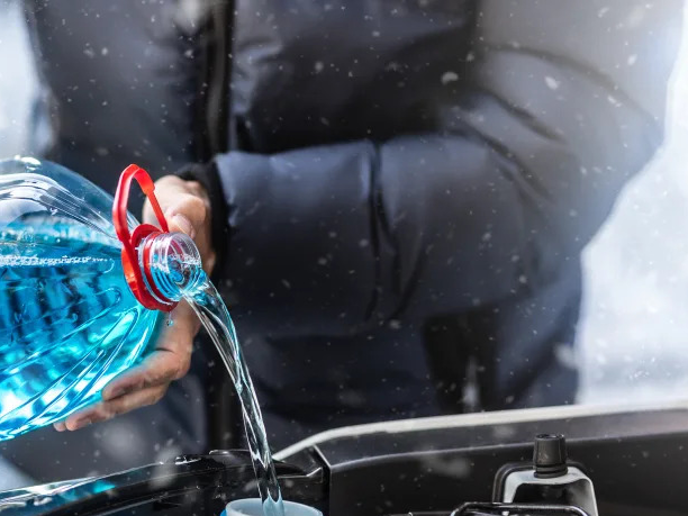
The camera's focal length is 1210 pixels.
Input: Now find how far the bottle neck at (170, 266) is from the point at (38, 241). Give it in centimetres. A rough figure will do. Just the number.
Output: 14
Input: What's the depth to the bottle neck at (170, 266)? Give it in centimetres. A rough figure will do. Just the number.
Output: 70
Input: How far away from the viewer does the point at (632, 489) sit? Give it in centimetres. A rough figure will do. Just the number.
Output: 80
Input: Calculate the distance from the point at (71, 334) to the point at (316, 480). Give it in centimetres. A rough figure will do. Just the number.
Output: 19
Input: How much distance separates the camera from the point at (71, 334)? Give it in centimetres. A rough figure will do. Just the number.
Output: 81
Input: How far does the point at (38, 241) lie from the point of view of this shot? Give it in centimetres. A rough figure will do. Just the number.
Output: 80
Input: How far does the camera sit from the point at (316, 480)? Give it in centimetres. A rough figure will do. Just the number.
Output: 76
